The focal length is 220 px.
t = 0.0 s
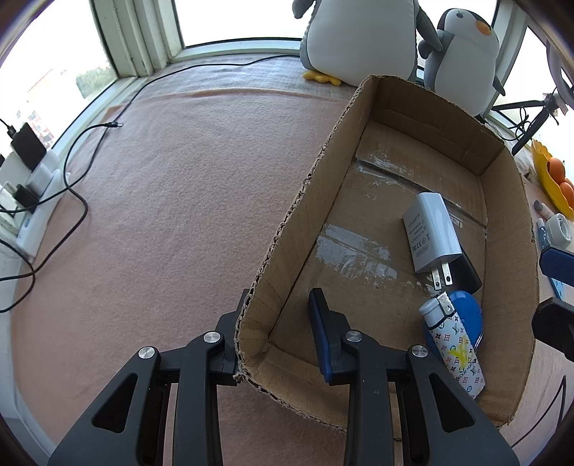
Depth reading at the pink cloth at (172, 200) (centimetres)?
16.8 centimeters
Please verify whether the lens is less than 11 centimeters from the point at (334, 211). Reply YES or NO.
NO
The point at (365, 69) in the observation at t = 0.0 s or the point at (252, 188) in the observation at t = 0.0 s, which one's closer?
the point at (252, 188) in the observation at t = 0.0 s
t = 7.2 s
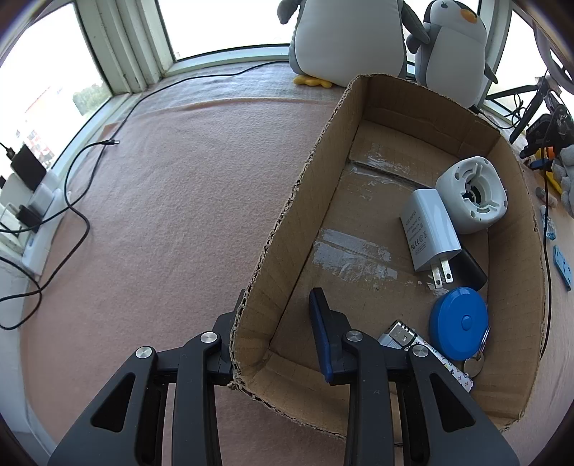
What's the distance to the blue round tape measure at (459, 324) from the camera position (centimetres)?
9.9 centimeters
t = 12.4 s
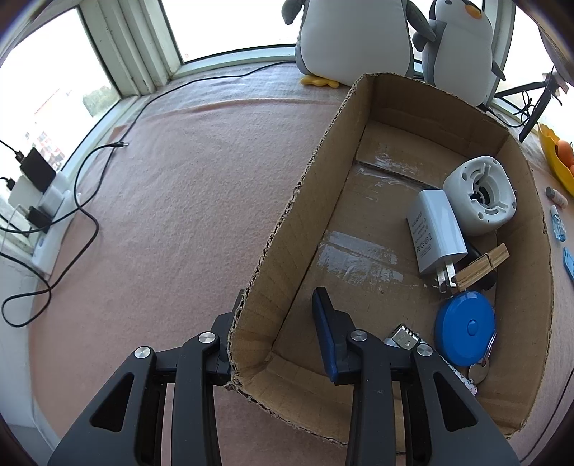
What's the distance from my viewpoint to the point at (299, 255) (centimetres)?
11.8 centimeters
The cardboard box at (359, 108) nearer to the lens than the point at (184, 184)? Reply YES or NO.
YES
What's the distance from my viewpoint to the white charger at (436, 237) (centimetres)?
10.7 centimeters
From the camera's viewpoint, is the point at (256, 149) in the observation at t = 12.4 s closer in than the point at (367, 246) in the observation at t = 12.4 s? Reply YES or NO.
NO
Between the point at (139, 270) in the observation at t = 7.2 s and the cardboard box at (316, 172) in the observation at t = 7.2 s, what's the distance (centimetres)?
15.2 centimeters
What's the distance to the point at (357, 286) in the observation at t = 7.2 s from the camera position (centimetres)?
13.3 centimeters
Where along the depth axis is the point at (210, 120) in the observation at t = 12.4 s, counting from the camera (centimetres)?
24.2 centimeters
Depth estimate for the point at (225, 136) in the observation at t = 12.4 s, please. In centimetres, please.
22.0 centimeters
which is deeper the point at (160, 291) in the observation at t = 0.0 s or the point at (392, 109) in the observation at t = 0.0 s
the point at (392, 109) in the observation at t = 0.0 s
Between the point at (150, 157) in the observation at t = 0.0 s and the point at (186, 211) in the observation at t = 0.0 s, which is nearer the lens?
the point at (186, 211) in the observation at t = 0.0 s
